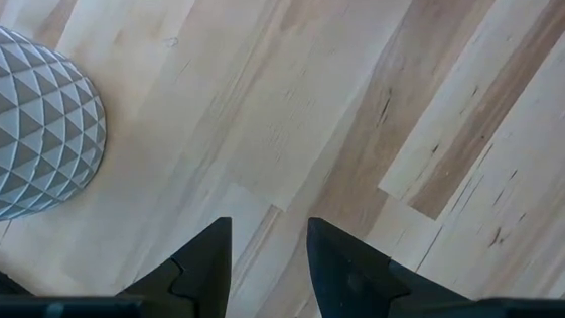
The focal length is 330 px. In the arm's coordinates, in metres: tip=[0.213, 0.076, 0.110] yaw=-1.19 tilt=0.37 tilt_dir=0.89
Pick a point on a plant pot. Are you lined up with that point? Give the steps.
Plant pot: pixel (15, 147)
Going straight down, the gripper lands at: (292, 199)
Error right in the picture ≈ -0.141 m
Error up in the picture ≈ 0.034 m
Picture right, in the arm's axes = (cos(yaw), sin(yaw)) = (cos(-1.19), sin(-1.19)) = (0.372, -0.928)
Picture up, in the arm's axes = (-sin(yaw), cos(yaw)) = (0.928, 0.372)
Move = error right × picture right + error up × picture up = -0.141 × (0.372, -0.928) + 0.034 × (0.928, 0.372) = (-0.021, 0.143) m
New position = tip + move = (0.213, 0.076) + (-0.021, 0.143) = (0.192, 0.219) m
Length of the move = √((-0.021)² + 0.143²) = 0.145 m
Lined up (within 0.02 m)? 0.145 ≥ 0.02, so no
